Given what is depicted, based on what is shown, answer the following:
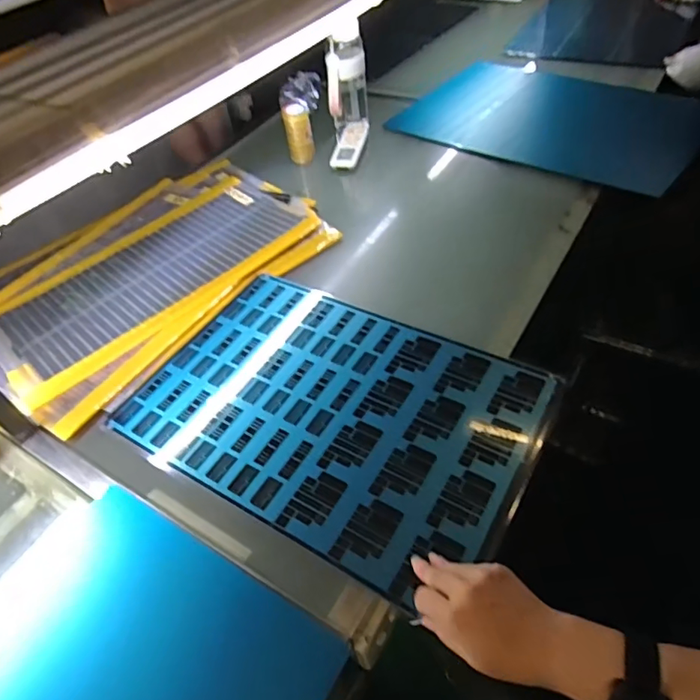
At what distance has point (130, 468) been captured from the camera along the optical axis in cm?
64.3

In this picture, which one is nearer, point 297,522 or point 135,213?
point 297,522

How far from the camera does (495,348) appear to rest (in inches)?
28.37

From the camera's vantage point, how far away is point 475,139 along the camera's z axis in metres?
1.068

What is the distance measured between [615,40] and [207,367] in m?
1.845

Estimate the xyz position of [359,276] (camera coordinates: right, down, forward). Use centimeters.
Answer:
(2.4, -18.6, 132.8)

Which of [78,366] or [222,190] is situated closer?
[78,366]

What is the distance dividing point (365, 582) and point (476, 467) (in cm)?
18.0

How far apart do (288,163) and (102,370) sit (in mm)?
635

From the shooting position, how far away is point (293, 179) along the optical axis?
3.821ft

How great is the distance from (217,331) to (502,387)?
0.419m

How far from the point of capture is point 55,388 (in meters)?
0.728

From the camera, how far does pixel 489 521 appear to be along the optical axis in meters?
0.560

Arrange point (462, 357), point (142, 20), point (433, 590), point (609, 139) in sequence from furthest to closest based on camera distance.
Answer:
point (609, 139), point (142, 20), point (462, 357), point (433, 590)

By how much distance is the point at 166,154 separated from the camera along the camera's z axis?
1.823m

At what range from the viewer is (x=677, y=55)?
114.7 centimetres

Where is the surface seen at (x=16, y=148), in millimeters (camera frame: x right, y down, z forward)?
(-362, -219, 567)

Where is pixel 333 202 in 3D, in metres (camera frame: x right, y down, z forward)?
(-0.041, -0.360, 1.285)

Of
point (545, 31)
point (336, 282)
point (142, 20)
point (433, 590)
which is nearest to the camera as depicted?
point (433, 590)

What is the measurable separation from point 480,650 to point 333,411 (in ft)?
1.081

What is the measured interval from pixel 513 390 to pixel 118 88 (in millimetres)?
625

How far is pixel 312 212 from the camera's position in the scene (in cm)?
95.9

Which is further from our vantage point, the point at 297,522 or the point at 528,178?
the point at 528,178
